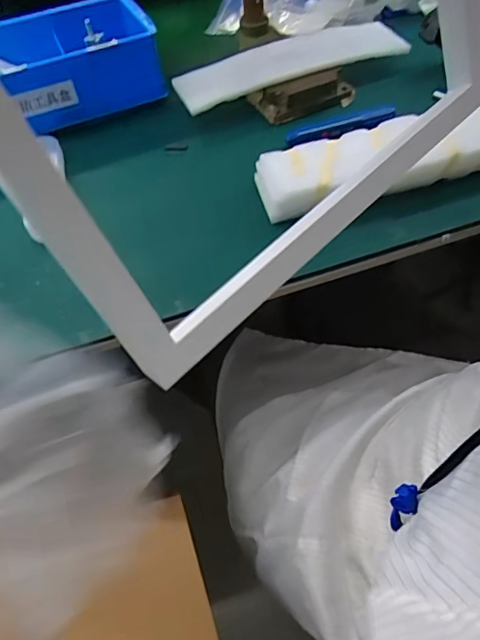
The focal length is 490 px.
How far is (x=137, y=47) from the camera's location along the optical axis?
0.626m

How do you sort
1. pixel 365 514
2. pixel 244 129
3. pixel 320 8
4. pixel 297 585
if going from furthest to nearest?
1. pixel 320 8
2. pixel 244 129
3. pixel 297 585
4. pixel 365 514

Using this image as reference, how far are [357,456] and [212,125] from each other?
17.64 inches

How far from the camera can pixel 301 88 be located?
63.7cm

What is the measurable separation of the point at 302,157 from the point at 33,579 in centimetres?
46.6

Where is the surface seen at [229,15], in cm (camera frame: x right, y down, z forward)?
(-1.7, -52.3, 83.4)

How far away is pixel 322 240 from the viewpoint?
0.309m

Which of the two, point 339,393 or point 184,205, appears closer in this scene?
point 339,393

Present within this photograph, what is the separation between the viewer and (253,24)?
27.49 inches

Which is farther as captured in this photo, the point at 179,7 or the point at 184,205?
the point at 179,7

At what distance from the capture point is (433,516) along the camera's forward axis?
24.7 cm

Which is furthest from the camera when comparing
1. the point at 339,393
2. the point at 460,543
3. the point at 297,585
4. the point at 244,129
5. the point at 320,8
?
the point at 320,8

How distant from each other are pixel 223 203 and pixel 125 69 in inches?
8.35

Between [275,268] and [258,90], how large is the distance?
441 millimetres

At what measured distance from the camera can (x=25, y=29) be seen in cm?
68.3

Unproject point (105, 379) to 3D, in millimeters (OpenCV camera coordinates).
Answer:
(-87, 38, 312)

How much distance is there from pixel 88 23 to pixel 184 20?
237 mm

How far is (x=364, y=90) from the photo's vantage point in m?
0.653

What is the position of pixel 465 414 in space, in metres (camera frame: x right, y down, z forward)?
(0.163, 0.068, 0.351)

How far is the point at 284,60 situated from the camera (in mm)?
636

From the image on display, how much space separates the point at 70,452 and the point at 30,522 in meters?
0.042

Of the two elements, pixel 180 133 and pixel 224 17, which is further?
pixel 224 17

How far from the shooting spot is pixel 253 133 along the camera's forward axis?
0.641 metres
